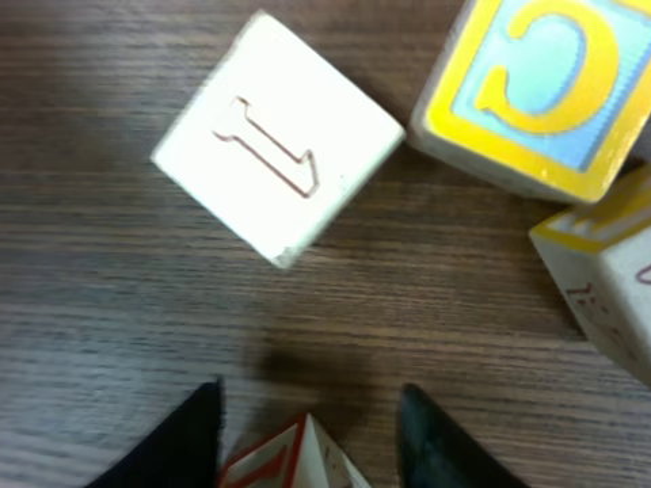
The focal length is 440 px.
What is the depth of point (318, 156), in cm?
6.9
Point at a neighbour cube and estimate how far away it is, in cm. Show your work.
Pixel: (556, 67)
Edges: (455, 28), (645, 120)
Apparent span = sqrt((645 - 455)^2 + (120 - 28)^2) = 211 px
Physical span: about 3.0 cm
Distance = focal length * physical span / apparent span = 440 * 3.0 / 211 = 6.3 cm
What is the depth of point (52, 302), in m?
0.11
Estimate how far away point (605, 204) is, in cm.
8.2
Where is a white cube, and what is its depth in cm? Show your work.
Pixel: (280, 140)
Edges: (214, 213), (335, 69)
Apparent span = sqrt((335 - 214)^2 + (213 - 69)^2) = 188 px
Physical span: about 2.9 cm
Distance = focal length * physical span / apparent span = 440 * 2.9 / 188 = 6.8 cm
